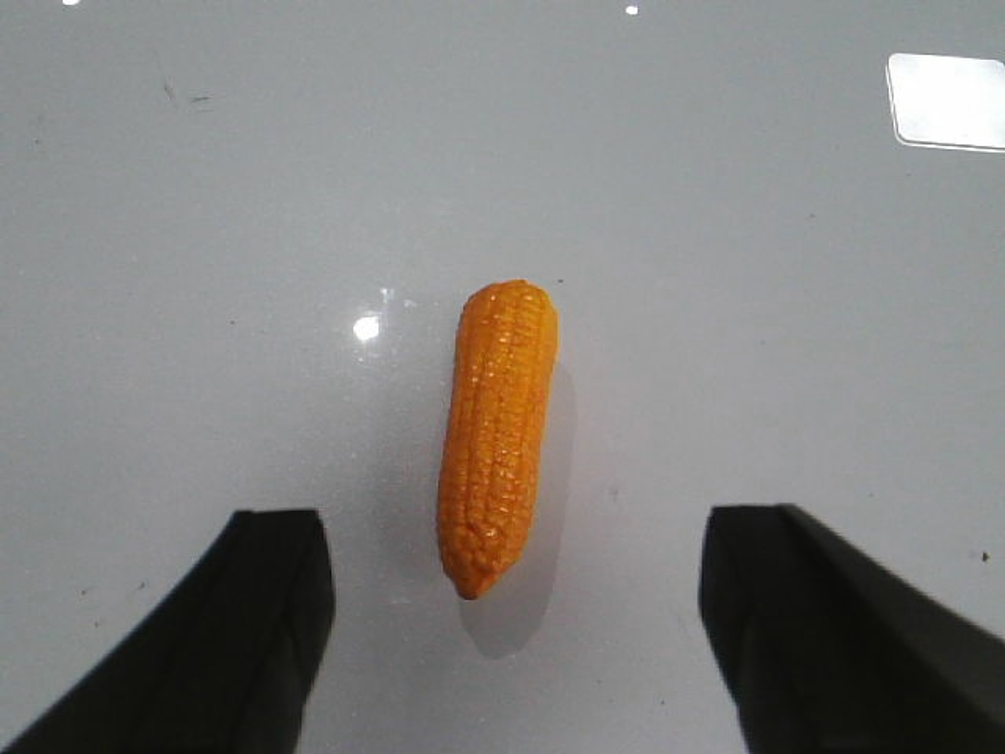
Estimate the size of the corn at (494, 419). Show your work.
Physical span ≈ 13.4 cm
Opposite edges: (469, 599), (515, 280)
Span in the image = sqrt((515 - 469)^2 + (599 - 280)^2) = 322 px
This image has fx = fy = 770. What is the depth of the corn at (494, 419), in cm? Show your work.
Depth = focal length * physical span / span in the image = 770 * 13.4 / 322 = 32.0 cm
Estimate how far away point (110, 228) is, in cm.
40.9
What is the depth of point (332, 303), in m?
0.383
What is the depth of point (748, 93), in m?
0.445
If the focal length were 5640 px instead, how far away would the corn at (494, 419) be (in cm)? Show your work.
Depth = focal length * physical span / span in the image = 5640 * 13.4 / 322 = 234.7 cm
